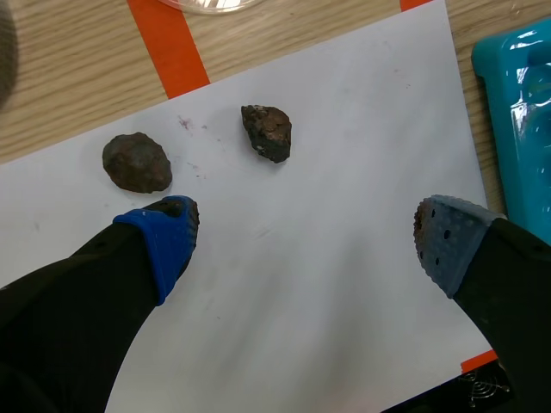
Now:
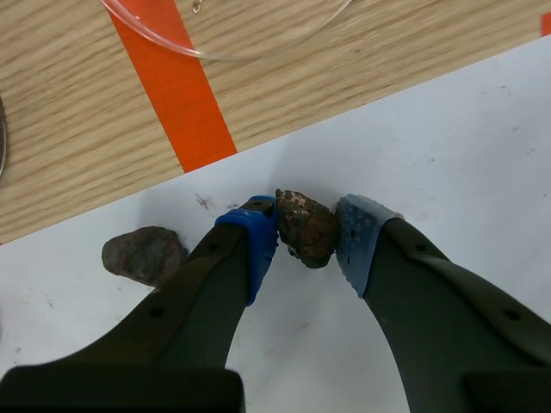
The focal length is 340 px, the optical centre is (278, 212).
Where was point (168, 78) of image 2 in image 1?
[159, 26]
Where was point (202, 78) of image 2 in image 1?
[185, 27]
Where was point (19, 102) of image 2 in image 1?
[32, 39]
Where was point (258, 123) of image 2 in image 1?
[226, 61]
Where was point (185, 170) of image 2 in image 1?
[169, 97]
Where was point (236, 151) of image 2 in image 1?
[209, 82]
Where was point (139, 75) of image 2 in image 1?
[136, 22]
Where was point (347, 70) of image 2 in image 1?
[286, 26]
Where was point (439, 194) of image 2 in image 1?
[354, 116]
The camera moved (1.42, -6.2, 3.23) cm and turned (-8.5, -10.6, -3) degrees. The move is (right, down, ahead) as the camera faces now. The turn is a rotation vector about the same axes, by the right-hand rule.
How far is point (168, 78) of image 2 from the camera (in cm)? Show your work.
In image 1: (159, 26)
Lens distortion: small
Without the rotation = (159, 26) rotated by (8.5, 10.6, 3) degrees = (230, -40)
Shift in y = -40 - 78 = -118 px
Pixels from centre = -40 - 212 = -252 px
Depth = (focal length · move down - pixels from centre · move ahead) / shift = (340 · (-6.2) - (-252) · 3.23) / (-118) = (-2108 - (-813.96)) / (-118) = -1294.04 / (-118) = 11.0 cm
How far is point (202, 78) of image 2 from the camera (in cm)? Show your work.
In image 1: (185, 27)
Lens distortion: small
Without the rotation = (185, 27) rotated by (8.5, 10.6, 3) degrees = (256, -41)
Shift in y = -41 - 78 = -119 px
Pixels from centre = -41 - 212 = -253 px
Depth = (focal length · move down - pixels from centre · move ahead) / shift = (340 · (-6.2) - (-253) · 3.23) / (-119) = (-2108 - (-817.19)) / (-119) = -1290.81 / (-119) = 10.8 cm
